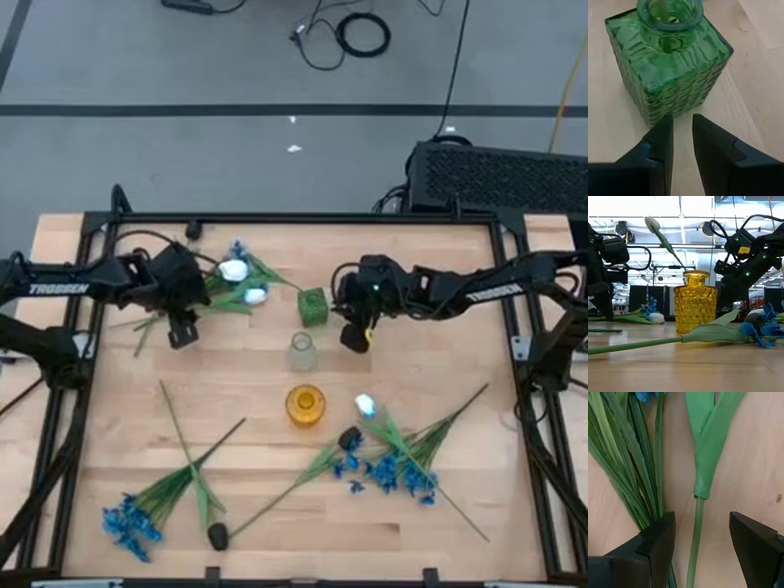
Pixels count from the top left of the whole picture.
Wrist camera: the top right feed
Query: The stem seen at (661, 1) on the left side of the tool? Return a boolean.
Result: true
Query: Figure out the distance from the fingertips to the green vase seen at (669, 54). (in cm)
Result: 3.8 cm
